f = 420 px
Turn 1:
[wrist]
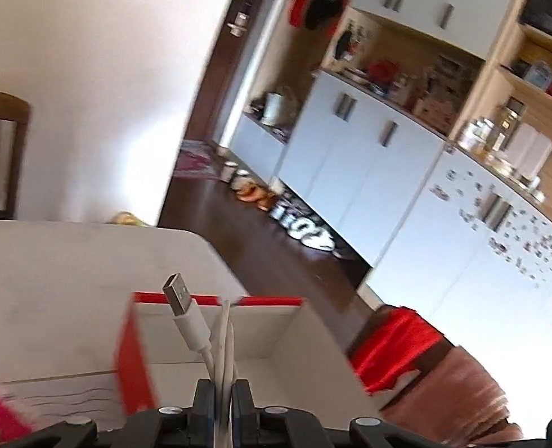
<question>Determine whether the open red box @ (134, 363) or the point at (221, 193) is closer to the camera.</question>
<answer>The open red box @ (134, 363).</answer>
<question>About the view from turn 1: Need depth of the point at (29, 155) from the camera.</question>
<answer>1.12 m.</answer>
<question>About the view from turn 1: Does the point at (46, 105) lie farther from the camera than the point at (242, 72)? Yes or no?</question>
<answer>No.</answer>
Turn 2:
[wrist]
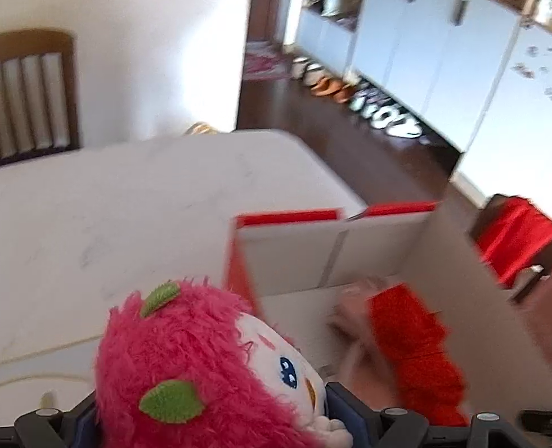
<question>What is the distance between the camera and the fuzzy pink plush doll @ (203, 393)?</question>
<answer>0.09 m.</answer>
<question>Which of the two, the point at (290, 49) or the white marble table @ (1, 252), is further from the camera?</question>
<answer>The point at (290, 49).</answer>
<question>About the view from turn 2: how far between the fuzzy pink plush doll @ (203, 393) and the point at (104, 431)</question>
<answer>0.03 m.</answer>
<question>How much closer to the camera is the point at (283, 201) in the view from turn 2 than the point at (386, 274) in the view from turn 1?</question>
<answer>1.66 m.</answer>
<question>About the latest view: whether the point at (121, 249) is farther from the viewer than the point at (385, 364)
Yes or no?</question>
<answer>Yes.</answer>
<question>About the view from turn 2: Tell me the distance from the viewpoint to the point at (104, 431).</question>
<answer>0.10 m.</answer>
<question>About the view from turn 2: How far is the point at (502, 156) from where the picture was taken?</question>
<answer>1.79 m.</answer>
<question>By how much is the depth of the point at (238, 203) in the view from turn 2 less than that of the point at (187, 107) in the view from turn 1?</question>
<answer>0.86 m.</answer>
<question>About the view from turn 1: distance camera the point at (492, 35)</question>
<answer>1.70 m.</answer>
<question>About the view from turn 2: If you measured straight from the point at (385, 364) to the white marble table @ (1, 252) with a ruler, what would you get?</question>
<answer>0.39 m.</answer>
